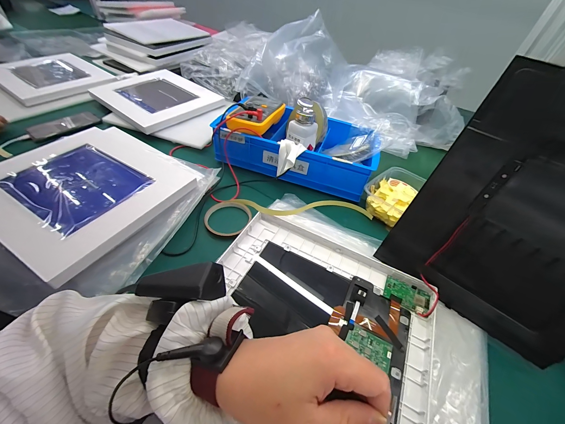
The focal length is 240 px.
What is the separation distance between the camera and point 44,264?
1.815 feet

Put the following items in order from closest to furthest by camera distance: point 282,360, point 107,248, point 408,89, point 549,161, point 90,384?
point 282,360, point 90,384, point 549,161, point 107,248, point 408,89

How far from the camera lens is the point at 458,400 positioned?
0.919ft

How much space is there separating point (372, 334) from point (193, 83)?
0.807 metres

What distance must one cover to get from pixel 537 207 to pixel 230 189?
1.575 feet

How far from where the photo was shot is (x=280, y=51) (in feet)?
2.122

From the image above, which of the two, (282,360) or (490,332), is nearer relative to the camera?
(282,360)

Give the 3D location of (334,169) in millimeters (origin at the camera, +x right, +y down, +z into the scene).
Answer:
(108, -88, 508)

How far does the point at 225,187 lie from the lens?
52.4 cm

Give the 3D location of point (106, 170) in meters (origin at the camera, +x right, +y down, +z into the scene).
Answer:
(-0.328, -0.077, 0.455)

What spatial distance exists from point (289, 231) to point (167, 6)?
163.1 cm

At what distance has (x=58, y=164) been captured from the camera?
0.464 metres

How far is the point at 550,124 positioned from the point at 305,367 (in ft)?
1.087

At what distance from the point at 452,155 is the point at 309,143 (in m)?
0.279

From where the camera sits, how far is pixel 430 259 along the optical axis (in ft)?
1.159

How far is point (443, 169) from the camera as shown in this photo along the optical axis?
12.09 inches

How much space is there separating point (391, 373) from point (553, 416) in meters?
0.215

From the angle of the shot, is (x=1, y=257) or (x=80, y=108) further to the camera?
(x=80, y=108)

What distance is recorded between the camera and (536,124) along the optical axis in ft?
0.821

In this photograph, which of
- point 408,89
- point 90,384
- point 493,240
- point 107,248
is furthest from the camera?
point 408,89

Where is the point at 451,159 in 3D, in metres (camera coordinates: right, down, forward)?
(0.207, -0.064, 0.297)

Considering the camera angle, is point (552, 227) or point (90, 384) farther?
point (552, 227)

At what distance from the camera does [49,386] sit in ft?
0.576
